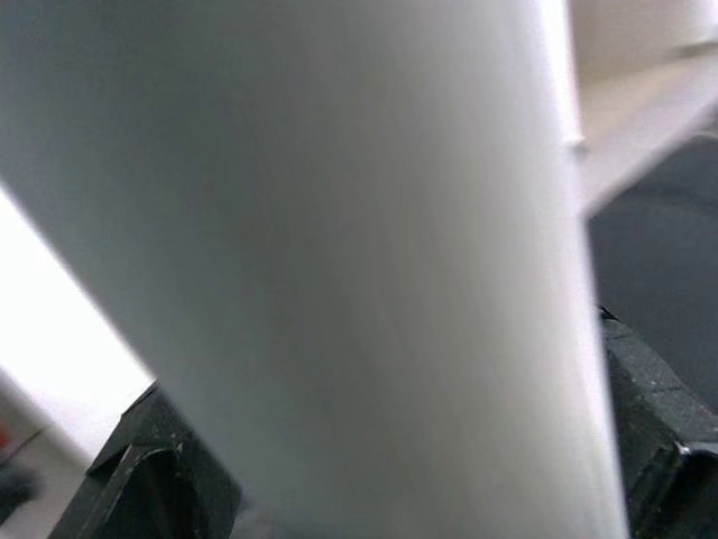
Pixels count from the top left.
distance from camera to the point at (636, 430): 0.060 m
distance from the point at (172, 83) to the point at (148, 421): 0.046 m
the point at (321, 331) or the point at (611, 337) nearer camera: The point at (321, 331)
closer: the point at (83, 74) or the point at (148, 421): The point at (83, 74)
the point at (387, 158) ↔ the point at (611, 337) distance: 0.051 m
